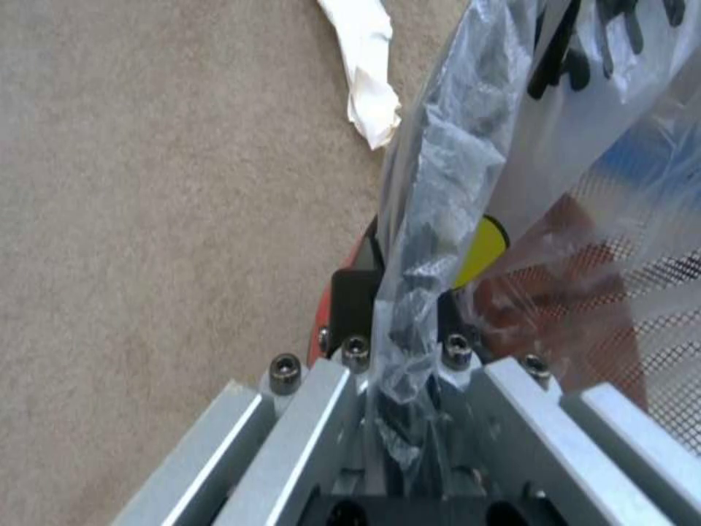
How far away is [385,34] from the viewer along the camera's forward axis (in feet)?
1.514

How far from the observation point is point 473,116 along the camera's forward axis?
9.9 cm

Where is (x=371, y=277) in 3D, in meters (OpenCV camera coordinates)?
(0.006, 0.004, 0.119)

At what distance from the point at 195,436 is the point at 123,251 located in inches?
14.93

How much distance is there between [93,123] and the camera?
42.1cm

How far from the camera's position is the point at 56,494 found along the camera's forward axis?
31.7 centimetres

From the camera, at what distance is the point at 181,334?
365 mm

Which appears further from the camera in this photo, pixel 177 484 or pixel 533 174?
pixel 533 174

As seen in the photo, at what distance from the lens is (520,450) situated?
72 millimetres

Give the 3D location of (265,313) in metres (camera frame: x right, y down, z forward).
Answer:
(-0.093, 0.041, 0.382)

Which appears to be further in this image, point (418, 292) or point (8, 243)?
point (8, 243)

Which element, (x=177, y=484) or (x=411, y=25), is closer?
(x=177, y=484)

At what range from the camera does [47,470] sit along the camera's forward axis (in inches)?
12.64

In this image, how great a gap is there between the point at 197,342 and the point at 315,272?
0.135m

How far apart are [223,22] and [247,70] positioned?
2.82 inches

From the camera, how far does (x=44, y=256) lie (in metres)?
0.373

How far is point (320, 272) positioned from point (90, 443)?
254 millimetres
